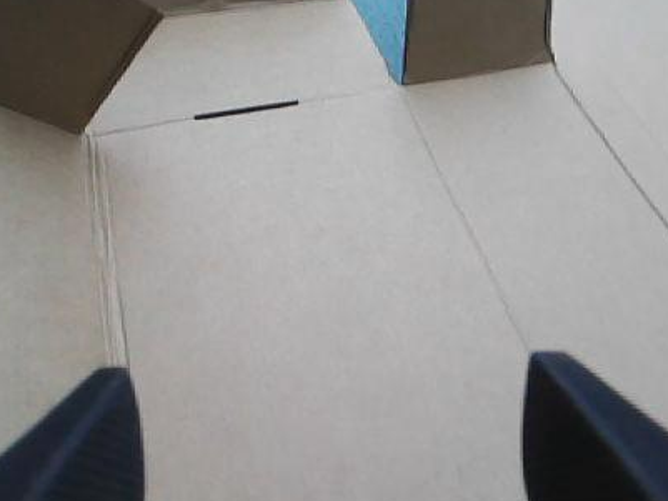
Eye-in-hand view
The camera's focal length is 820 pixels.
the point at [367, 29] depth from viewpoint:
52.5 centimetres.
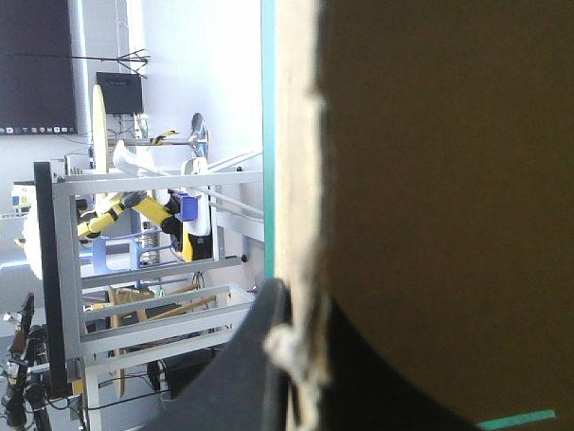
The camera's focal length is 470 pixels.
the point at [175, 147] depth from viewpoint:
386.3 centimetres.
